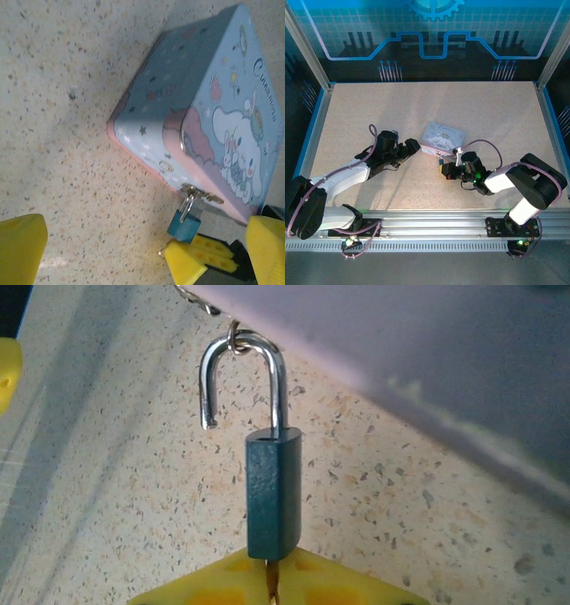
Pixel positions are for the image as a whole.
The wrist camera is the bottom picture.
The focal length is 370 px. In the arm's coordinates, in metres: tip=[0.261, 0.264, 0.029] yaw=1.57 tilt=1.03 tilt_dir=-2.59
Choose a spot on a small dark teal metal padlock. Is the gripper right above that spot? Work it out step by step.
Small dark teal metal padlock: pixel (273, 499)
Spot straight below the gripper: (322, 565)
Gap right in the image ≈ 0.015 m (measured in the arm's xy plane; from this camera angle, the point appears left of the landing spot)
Gap up in the image ≈ 0.012 m
Image right, in the arm's axes = (cos(yaw), sin(yaw)) = (cos(1.57), sin(1.57)) = (0.001, 1.000)
Image up, in the arm's axes = (-sin(yaw), cos(yaw)) = (-1.000, 0.001)
Move = gap right · image right + gap up · image up = 0.015 · (0.001, 1.000) + 0.012 · (-1.000, 0.001) = (-0.012, 0.015) m
Target = tip + move = (0.261, 0.264) + (-0.012, 0.015) = (0.249, 0.279) m
Length of the move = √((-0.012)² + 0.015²) = 0.019 m
Lined up (within 0.02 m)? 0.019 < 0.02, so yes
